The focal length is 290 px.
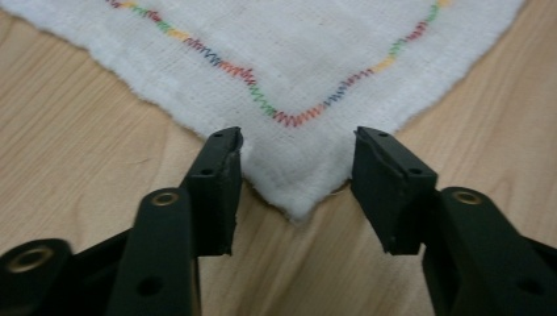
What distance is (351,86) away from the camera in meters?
0.12

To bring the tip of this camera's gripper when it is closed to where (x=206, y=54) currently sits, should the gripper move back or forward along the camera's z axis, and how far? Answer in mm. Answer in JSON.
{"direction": "forward", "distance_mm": 23}

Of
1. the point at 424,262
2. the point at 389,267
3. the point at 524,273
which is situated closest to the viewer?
the point at 524,273

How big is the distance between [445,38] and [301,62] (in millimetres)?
67

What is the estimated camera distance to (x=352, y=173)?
0.356ft

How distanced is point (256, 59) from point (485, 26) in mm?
107

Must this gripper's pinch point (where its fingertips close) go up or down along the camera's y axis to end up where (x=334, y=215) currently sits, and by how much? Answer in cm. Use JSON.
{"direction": "down", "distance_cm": 2.6}

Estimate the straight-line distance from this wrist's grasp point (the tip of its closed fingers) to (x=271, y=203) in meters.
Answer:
0.02

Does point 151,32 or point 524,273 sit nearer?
point 524,273

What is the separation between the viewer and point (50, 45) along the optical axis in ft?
0.44

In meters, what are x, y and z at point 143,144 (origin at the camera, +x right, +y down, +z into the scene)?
(-0.055, -0.006, 0.117)

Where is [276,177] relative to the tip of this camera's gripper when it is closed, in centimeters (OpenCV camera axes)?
(-0.6, 1.2, 0.2)

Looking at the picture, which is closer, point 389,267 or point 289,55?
point 389,267

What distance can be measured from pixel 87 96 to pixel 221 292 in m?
0.10

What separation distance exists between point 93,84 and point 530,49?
0.20 meters

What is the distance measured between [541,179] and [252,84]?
119 millimetres

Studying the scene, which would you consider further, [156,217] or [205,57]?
[205,57]

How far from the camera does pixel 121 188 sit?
11.1 cm

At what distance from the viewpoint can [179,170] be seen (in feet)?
0.37

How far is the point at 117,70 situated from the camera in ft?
0.42

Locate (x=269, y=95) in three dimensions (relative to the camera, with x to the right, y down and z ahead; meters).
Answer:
(-0.004, -0.027, 0.122)

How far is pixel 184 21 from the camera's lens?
0.451 ft

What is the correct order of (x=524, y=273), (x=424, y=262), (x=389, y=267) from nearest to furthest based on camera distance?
(x=524, y=273)
(x=424, y=262)
(x=389, y=267)

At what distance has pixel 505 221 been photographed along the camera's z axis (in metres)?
0.06

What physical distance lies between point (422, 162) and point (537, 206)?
6.5cm

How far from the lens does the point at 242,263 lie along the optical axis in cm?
10.0

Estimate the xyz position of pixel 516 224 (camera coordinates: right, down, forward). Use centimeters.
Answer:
(8.5, 2.4, 10.1)
